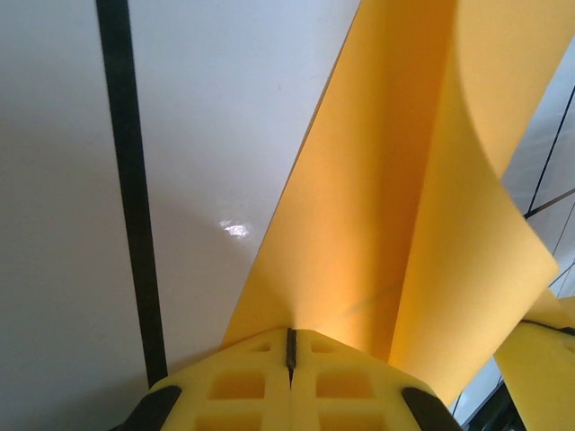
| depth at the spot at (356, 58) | 73 mm |
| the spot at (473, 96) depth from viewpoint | 110 mm |
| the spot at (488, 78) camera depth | 112 mm |
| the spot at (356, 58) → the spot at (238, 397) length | 74 mm |
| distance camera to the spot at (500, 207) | 85 mm |
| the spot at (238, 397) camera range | 72 mm |
